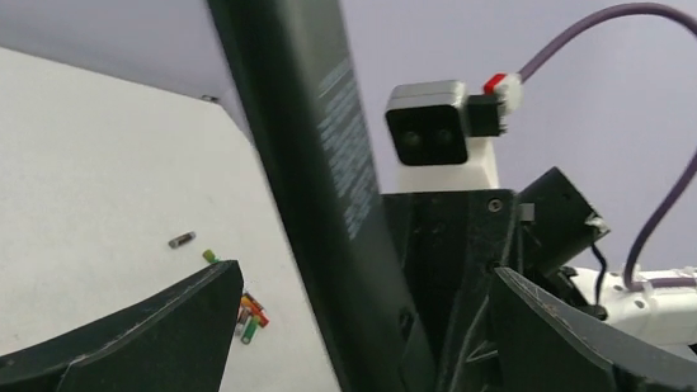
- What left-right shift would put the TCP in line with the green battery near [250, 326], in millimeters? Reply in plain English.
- In the left-right direction, the green battery near [250, 326] is displaced from the claw by 142 millimeters to the left.
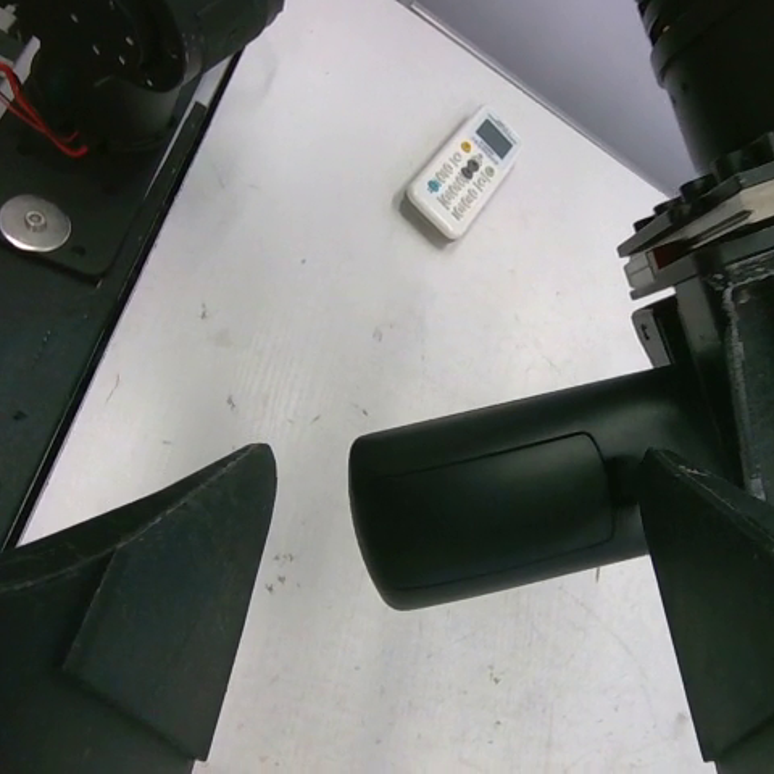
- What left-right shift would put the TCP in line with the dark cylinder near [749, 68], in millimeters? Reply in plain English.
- In the left-right direction, the dark cylinder near [749, 68] is displaced from the claw by 67 millimeters to the right.
